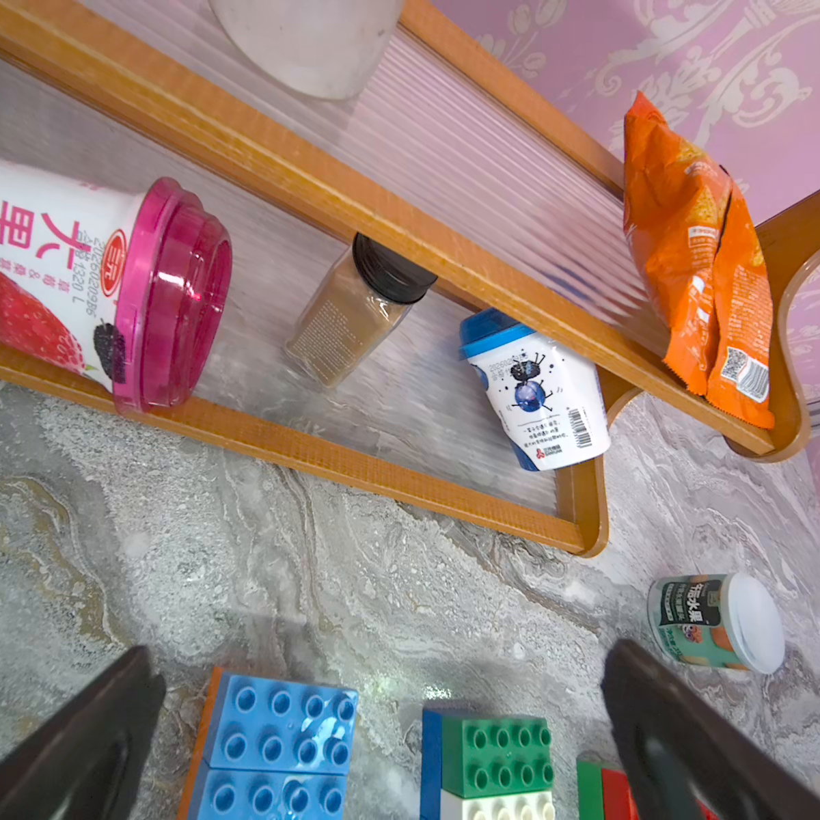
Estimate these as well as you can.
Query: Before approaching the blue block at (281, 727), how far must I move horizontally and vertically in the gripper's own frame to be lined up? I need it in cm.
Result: 4.5 centimeters to the left / 12.3 centimeters down
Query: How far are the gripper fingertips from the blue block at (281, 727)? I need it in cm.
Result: 14.3 centimeters
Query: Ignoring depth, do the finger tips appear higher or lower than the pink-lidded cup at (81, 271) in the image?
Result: lower
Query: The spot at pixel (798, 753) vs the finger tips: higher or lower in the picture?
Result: lower
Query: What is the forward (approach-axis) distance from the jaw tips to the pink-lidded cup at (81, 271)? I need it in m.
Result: 0.113 meters
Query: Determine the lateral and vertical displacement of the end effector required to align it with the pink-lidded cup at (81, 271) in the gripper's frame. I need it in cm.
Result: 11.4 centimeters to the left / 5.1 centimeters up
